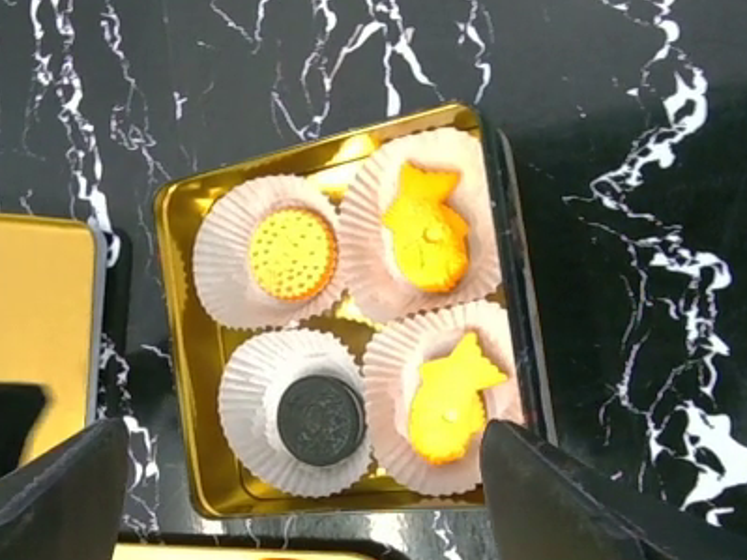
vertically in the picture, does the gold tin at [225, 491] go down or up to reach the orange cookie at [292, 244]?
up

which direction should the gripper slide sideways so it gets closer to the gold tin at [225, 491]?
left

